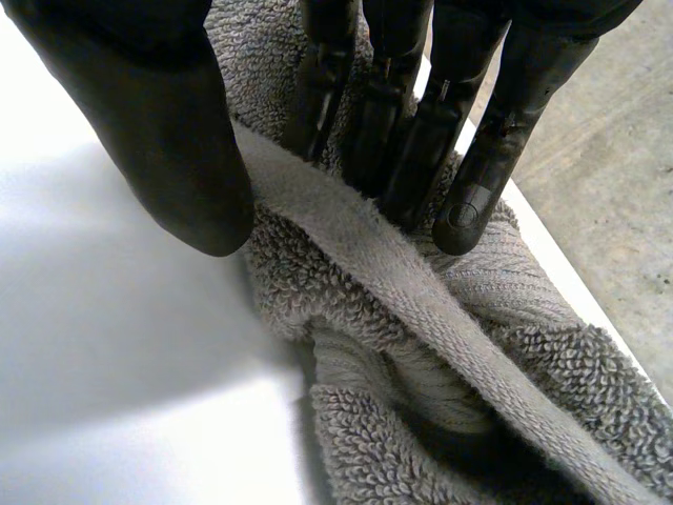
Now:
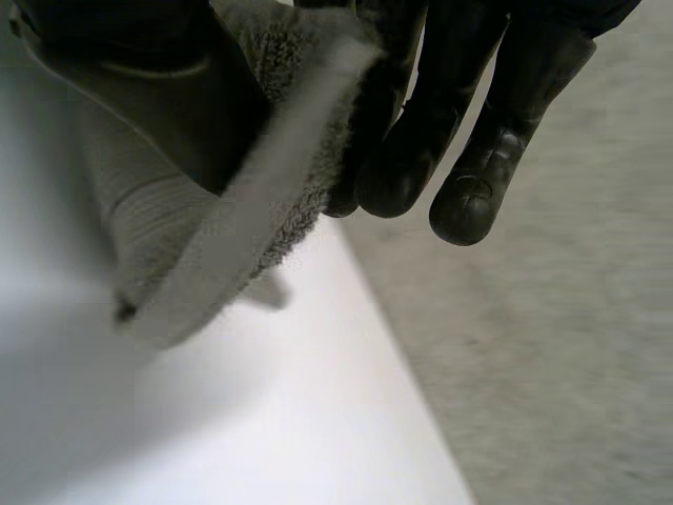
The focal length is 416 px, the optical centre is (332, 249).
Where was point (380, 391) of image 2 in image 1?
out of view
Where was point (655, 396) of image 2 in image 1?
out of view
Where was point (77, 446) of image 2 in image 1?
out of view
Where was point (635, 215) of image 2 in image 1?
out of view
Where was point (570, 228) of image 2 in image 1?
out of view
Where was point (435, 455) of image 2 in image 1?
out of view
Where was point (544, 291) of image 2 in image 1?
out of view
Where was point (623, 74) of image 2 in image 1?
out of view
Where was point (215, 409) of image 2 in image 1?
out of view
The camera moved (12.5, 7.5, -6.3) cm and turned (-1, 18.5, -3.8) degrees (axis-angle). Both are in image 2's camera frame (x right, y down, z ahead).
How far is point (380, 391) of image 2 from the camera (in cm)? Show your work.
Match in image 1: out of view, so can't triangulate
Depth by eye ≈ 52.6 cm
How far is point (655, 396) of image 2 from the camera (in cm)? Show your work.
Match in image 1: out of view, so can't triangulate
Depth by eye ≈ 53.1 cm
